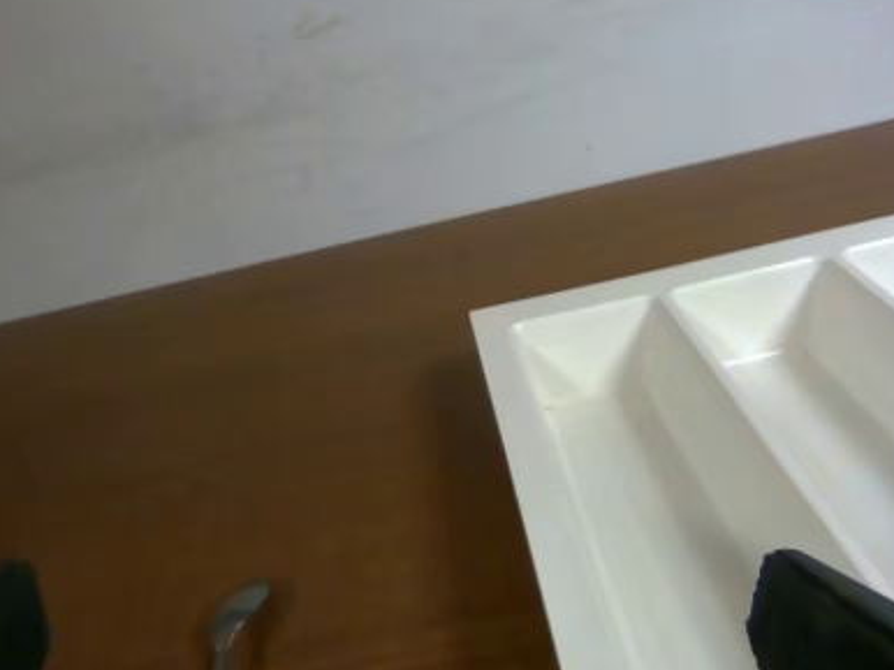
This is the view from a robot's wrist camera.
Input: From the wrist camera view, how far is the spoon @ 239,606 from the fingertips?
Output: About 24.6 cm
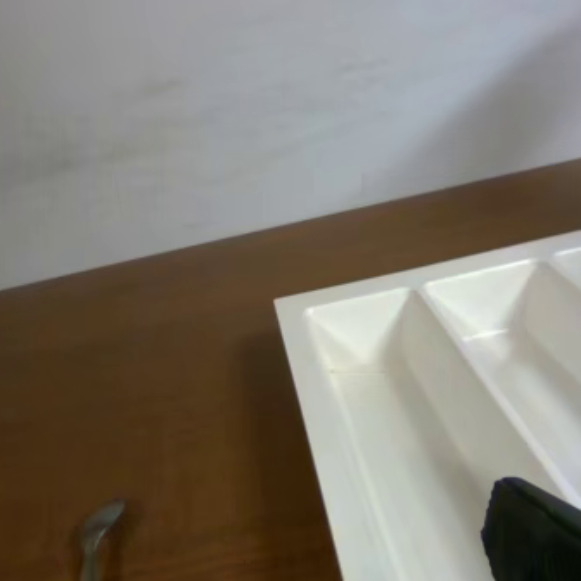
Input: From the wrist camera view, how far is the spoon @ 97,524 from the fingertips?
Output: About 24.5 cm
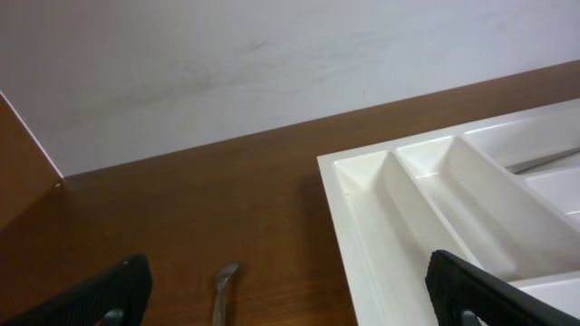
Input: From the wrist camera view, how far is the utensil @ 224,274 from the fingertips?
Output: About 24.5 cm
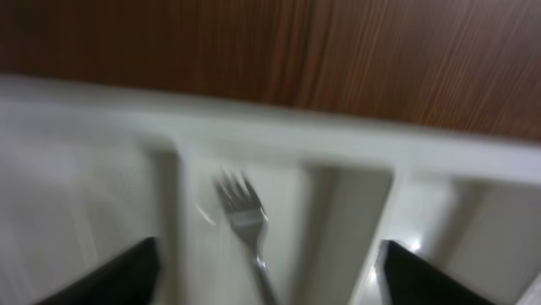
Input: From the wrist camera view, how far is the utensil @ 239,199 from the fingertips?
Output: About 10.4 cm
